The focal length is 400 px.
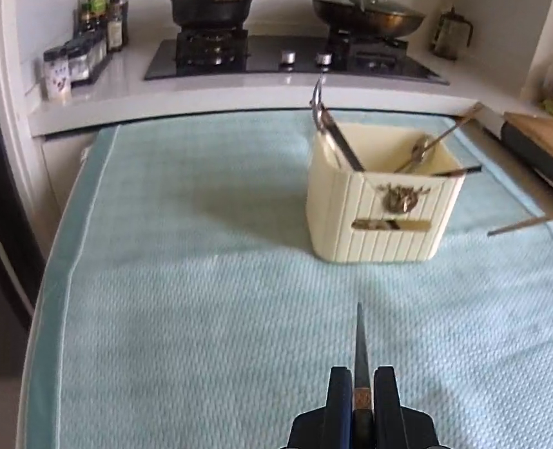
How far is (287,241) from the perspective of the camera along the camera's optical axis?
50.0cm

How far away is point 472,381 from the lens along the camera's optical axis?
1.123ft

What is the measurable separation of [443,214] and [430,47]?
1.145 metres

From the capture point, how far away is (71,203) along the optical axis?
1.835ft

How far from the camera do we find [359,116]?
0.823 m

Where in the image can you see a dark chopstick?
[361, 348]

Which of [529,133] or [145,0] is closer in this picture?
[529,133]

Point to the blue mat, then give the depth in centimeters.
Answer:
(169, 303), 41.7 centimeters

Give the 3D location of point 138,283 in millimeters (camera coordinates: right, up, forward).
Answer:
(-159, -62, 432)

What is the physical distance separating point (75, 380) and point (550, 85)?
1.248 m

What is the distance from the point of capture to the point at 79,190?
1.920 ft

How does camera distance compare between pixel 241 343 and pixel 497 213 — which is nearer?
pixel 241 343

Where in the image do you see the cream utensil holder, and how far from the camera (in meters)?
(381, 212), 0.426 meters

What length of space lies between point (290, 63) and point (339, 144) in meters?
0.522

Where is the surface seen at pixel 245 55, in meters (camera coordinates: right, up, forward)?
(-0.095, 0.432, 0.960)

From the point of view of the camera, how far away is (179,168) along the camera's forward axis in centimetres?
63.1

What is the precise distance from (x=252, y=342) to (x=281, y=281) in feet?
0.287

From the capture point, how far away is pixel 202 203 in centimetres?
56.0

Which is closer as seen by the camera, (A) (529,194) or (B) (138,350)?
(B) (138,350)

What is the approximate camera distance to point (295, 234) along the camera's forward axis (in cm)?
50.8
